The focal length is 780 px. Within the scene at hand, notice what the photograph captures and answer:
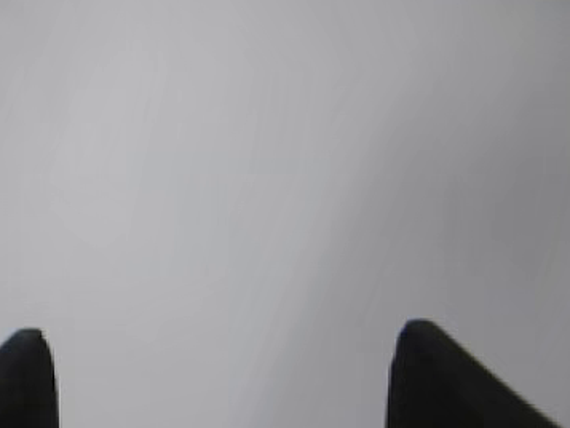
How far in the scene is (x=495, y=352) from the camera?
0.369 m

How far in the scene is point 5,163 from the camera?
0.356 m

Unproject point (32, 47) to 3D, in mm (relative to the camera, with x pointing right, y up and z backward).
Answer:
(-115, 76, -352)

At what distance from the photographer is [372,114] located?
358 millimetres

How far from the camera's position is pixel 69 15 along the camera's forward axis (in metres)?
0.351

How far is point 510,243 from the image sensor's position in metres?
0.364

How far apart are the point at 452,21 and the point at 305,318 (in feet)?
0.489

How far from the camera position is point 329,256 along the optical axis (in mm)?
363

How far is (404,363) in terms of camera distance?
0.371 ft

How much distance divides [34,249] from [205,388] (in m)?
0.103

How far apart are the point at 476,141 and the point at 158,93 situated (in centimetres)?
14.5

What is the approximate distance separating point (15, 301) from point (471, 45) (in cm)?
23.9

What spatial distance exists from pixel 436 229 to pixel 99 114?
0.534 feet

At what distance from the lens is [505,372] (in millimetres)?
370

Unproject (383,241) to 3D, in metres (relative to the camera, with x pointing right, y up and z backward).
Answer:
(0.045, -0.013, -0.363)

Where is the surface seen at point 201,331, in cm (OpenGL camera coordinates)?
(-3.9, -5.5, -36.5)

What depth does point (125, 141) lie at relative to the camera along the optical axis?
35.6 centimetres

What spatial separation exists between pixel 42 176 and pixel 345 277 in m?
0.148
